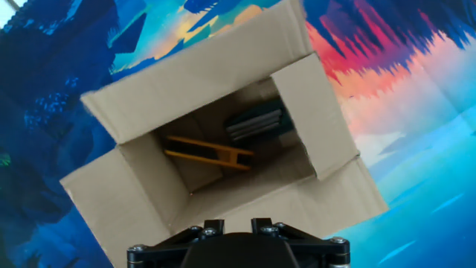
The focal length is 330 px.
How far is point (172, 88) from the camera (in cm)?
30.1
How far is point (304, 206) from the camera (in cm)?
32.0
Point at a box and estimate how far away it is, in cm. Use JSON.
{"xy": [144, 193], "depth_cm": 33.2}
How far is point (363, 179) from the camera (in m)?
0.317
